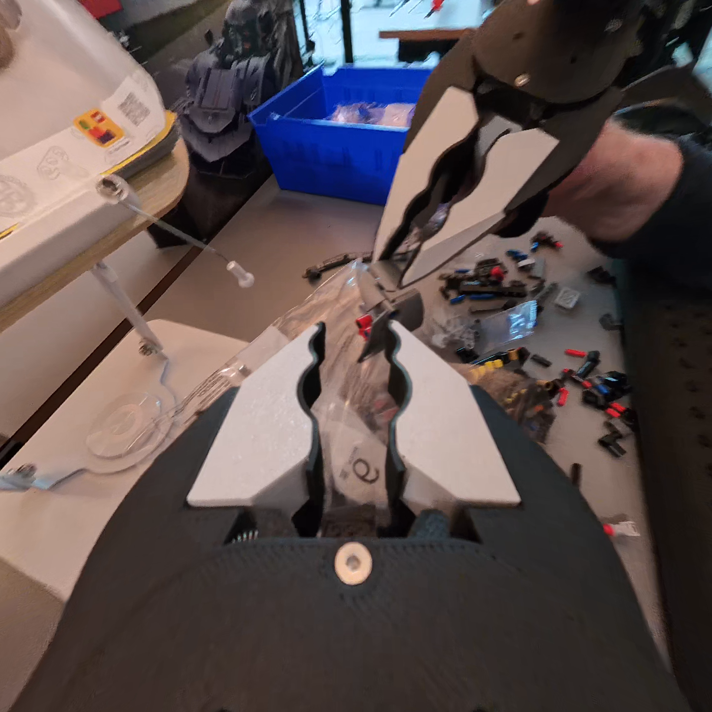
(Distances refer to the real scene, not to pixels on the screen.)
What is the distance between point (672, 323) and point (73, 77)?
454 millimetres

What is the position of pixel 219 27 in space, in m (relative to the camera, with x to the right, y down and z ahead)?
(-0.167, -0.403, 0.366)

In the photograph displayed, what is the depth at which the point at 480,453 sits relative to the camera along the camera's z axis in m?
0.072

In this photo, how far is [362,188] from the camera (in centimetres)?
42.8

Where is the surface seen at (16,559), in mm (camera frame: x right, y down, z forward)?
(-252, 150, 221)

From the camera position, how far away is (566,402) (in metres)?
0.255

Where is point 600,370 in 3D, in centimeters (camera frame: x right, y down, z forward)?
(22.0, 1.3, 26.9)

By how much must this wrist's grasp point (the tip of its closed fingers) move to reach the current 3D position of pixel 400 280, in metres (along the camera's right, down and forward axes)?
(0.025, -0.027, 0.016)

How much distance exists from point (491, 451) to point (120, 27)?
0.461 meters

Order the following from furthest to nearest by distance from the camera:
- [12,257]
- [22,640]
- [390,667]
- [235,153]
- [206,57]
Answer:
1. [235,153]
2. [206,57]
3. [22,640]
4. [12,257]
5. [390,667]

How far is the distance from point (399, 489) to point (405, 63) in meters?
1.880

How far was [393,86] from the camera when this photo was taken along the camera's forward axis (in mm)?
479

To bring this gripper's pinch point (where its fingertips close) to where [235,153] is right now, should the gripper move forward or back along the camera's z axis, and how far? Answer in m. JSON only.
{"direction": "forward", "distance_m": 0.289}

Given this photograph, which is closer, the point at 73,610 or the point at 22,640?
the point at 73,610

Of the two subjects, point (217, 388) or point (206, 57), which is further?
point (206, 57)

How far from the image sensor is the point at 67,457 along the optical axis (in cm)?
26.1

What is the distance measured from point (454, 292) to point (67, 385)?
425 millimetres

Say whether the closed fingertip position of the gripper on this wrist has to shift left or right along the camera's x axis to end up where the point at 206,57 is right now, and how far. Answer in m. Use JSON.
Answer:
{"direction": "left", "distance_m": 0.181}

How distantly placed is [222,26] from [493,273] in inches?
17.68

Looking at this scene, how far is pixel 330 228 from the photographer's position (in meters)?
0.422

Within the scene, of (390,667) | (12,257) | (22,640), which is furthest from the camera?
(22,640)

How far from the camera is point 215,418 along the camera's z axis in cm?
8.2

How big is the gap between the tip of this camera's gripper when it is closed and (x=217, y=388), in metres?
0.160

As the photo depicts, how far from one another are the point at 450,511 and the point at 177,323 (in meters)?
0.367

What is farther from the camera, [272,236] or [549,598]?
[272,236]

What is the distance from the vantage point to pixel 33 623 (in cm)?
20.1

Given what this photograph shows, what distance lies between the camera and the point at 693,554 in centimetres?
17.8
